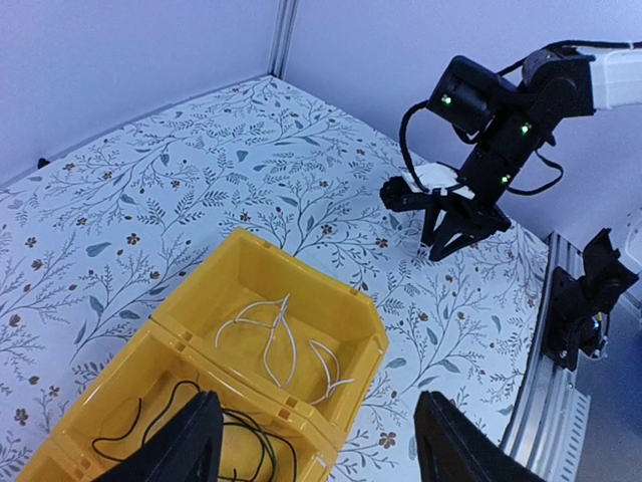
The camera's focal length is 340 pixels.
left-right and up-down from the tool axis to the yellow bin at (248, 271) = 70 millimetres left and 86 millimetres down
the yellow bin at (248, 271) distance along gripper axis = 221 millimetres
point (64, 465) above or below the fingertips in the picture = below
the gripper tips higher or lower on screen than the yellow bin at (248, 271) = lower
